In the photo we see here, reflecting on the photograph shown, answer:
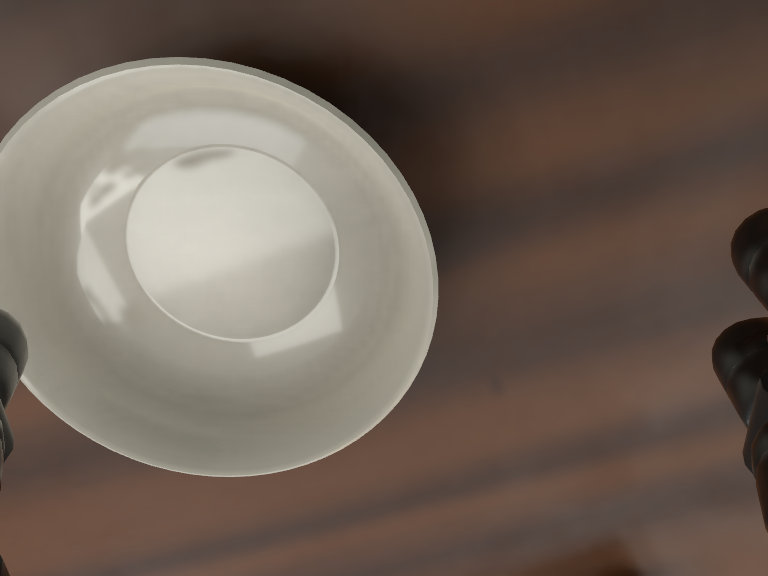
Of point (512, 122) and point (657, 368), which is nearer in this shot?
point (512, 122)

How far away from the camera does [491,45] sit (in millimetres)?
186

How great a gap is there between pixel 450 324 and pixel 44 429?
0.495ft

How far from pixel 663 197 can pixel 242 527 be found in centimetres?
19.6

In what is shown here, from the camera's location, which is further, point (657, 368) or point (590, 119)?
point (657, 368)

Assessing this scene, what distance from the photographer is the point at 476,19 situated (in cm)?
18.3

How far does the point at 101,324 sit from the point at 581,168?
0.154m

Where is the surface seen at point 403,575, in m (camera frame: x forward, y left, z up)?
(0.276, -0.008, -0.119)

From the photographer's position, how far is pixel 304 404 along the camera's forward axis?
0.211 m

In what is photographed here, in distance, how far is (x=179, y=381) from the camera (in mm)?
215

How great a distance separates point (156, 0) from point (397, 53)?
66mm

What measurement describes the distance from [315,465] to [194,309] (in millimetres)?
78

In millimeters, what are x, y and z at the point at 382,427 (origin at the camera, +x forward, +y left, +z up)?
(243, 1, -51)

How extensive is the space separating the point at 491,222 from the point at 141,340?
0.117m

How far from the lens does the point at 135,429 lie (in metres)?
0.200

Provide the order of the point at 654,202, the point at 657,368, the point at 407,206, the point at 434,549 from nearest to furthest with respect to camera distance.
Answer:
the point at 407,206, the point at 654,202, the point at 657,368, the point at 434,549

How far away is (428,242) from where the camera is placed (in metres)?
0.168

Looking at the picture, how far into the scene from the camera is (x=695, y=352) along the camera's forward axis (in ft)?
0.757

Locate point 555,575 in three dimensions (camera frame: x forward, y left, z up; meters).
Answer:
(0.277, -0.071, -0.119)

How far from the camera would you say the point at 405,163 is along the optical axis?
200 millimetres

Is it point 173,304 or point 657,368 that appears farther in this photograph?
point 657,368

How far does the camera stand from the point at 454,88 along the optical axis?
0.191m

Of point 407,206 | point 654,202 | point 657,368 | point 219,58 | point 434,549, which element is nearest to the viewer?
point 407,206
